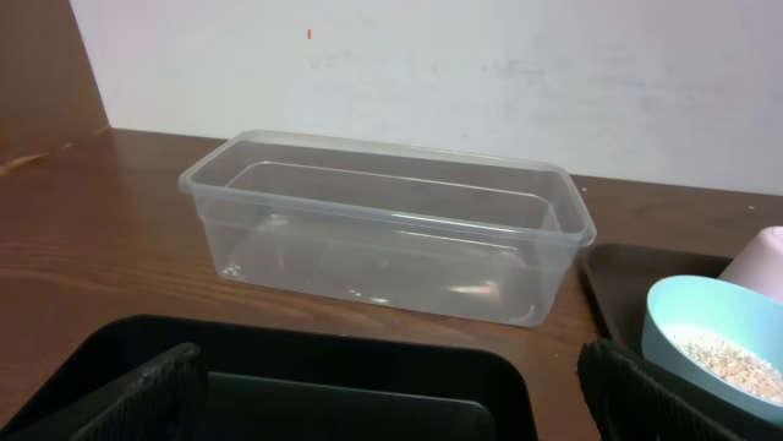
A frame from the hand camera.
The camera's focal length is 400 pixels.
Suppose a toy car drives from the light-blue cup seen at (691, 300) straight to the photo's right side. Does it have to cross the middle of the photo?
=> No.
To push the rice seen at (716, 353) off the nearer of the photo's left and right edges, which side of it do I poke, right or left?
=> Left.
Would the light-blue cup seen at (691, 300) have to move leftward in the picture to reach its centre?
=> Yes.
The rice seen at (716, 353) lands on which side, right or left, if the image is flipped top-to-bottom?
=> Right.
